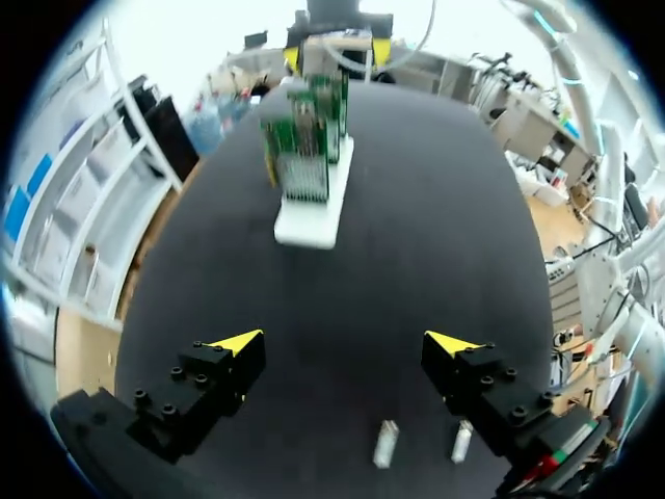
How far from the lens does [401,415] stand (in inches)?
7.08

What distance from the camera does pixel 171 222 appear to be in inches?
11.18

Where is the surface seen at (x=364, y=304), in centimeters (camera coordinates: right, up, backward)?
(2.4, -5.6, -23.9)

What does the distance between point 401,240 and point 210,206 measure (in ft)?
0.97

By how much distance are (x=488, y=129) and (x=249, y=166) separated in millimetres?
666

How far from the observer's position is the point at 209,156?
36.6 centimetres

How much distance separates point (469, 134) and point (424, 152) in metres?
0.21

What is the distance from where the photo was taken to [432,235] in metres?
0.28

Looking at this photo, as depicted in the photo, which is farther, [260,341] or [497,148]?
[497,148]

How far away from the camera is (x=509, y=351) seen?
20.5cm

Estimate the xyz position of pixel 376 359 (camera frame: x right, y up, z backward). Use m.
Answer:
(0.036, -0.111, -0.211)

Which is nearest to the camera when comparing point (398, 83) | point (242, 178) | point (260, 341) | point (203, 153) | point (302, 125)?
point (260, 341)

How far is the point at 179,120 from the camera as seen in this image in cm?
107.5

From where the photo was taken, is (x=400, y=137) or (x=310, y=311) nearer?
(x=310, y=311)

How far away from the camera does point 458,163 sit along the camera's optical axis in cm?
37.1

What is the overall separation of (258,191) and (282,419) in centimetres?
31.2

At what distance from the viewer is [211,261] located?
0.841 ft
